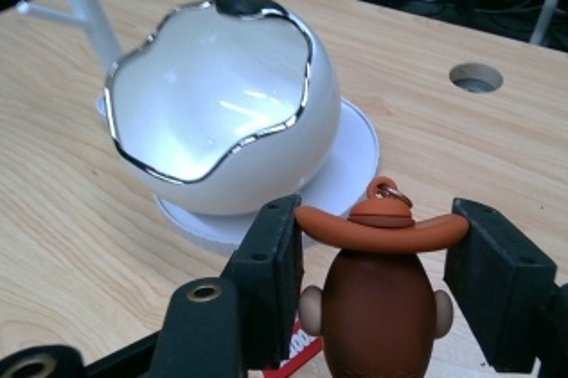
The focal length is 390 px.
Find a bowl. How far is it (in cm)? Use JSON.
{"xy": [221, 94], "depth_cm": 27.7}
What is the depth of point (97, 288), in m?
0.24
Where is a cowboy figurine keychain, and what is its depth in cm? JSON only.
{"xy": [378, 315], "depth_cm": 8.5}
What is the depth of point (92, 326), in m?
0.23
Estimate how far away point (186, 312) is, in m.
0.07
